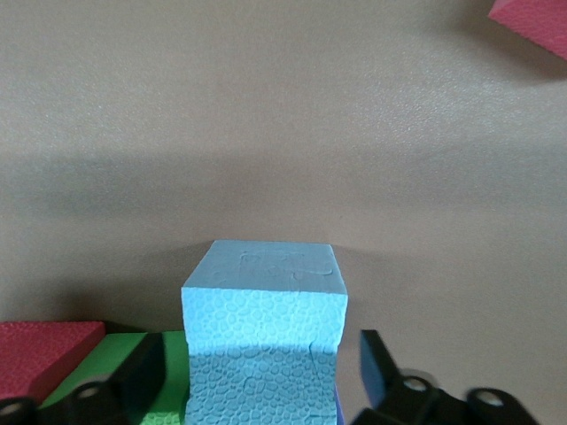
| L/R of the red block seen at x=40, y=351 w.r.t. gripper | left |
